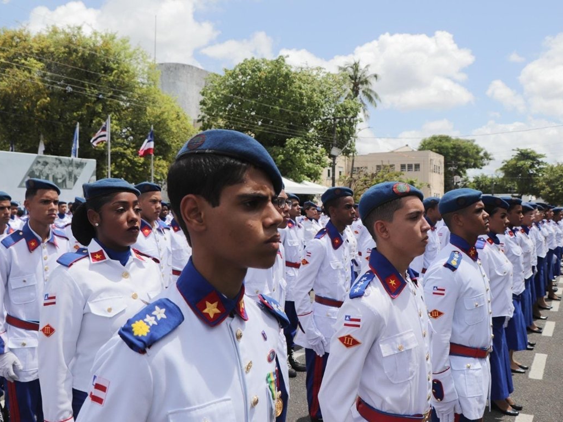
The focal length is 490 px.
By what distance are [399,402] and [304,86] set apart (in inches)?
1193

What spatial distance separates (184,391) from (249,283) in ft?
13.8

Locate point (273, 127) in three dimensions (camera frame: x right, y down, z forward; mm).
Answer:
(-514, -5345, 31481)

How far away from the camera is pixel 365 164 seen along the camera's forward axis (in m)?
65.7

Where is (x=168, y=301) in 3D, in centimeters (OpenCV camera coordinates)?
(-32, 26, 140)

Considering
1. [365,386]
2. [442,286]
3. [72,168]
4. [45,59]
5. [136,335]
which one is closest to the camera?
[136,335]

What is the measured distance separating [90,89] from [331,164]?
16852 millimetres

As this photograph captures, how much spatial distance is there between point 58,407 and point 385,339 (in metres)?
1.75

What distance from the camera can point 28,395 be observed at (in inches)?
152

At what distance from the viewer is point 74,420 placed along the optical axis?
2702 mm

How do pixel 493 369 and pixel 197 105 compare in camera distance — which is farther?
pixel 197 105

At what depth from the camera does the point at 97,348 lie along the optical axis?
2777 mm

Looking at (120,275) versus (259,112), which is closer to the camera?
(120,275)

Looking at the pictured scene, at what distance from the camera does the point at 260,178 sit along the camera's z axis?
1.44 meters

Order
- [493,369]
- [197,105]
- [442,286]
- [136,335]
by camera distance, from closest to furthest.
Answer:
[136,335], [442,286], [493,369], [197,105]

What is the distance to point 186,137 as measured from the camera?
33.0 metres

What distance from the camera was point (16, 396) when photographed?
3.86 m

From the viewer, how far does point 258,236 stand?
4.52 feet

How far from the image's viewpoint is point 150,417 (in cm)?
128

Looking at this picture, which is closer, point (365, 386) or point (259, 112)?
point (365, 386)

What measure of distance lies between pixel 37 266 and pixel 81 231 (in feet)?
3.75

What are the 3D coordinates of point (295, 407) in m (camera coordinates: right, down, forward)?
(0.16, 2.19, 5.46)

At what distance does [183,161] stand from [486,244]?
4.38 meters
